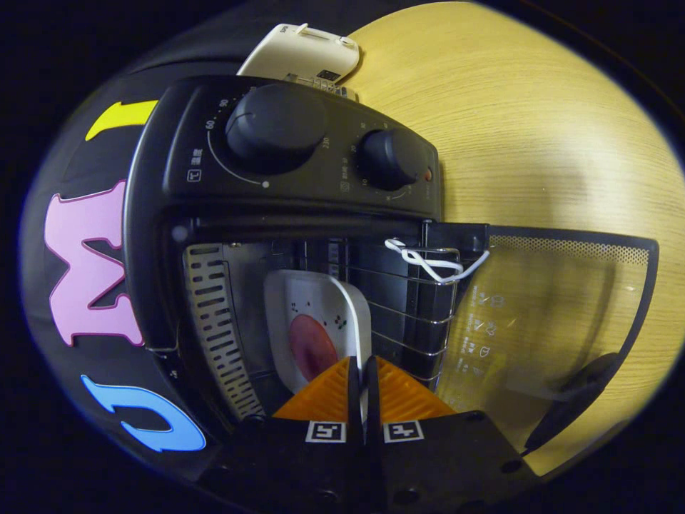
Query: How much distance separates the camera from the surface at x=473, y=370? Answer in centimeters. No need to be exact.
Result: 13
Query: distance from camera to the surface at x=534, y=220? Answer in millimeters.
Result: 111
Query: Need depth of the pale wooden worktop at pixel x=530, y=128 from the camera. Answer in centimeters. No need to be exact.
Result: 10
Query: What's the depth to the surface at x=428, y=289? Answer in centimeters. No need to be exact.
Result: 12
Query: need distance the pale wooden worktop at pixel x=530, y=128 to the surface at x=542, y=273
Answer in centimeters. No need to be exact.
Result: 13
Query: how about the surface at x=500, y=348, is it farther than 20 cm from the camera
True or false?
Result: false
